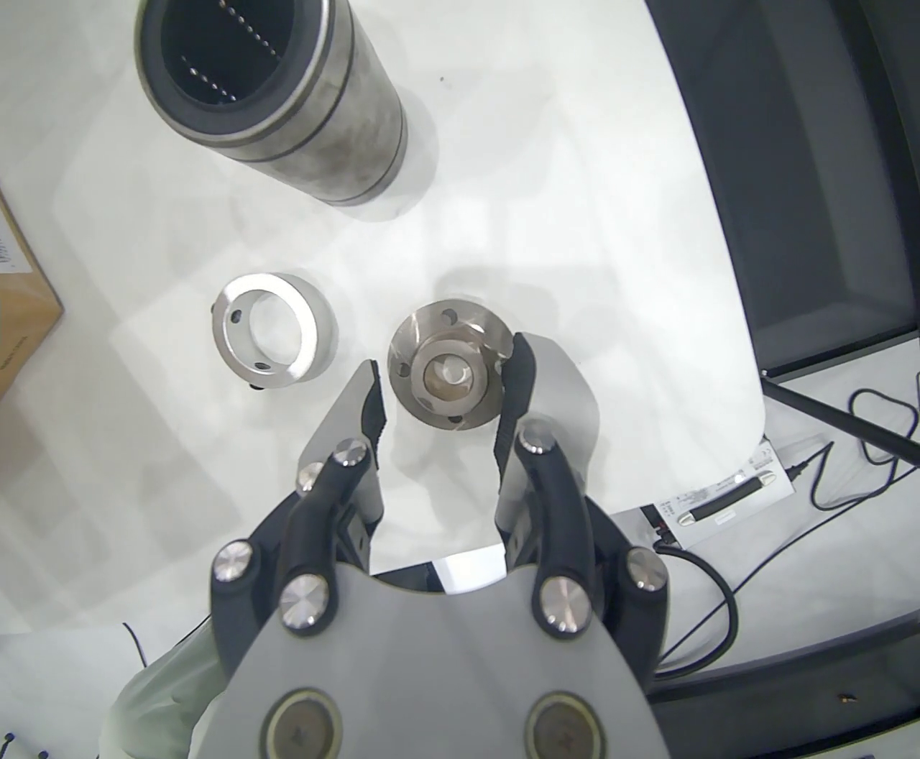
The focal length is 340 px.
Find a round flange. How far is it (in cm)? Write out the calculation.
Pixel: (448, 351)
Edges: (436, 427), (459, 299)
Apparent span = √((459 - 436)² + (427 - 299)²) = 130 px
Physical span ≈ 5.1 cm
Distance from the camera = focal length · physical span / apparent span = 340 · 5.1 / 130 = 13.3 cm
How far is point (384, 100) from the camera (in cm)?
10.3
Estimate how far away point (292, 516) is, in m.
0.076
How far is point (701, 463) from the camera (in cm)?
14.3
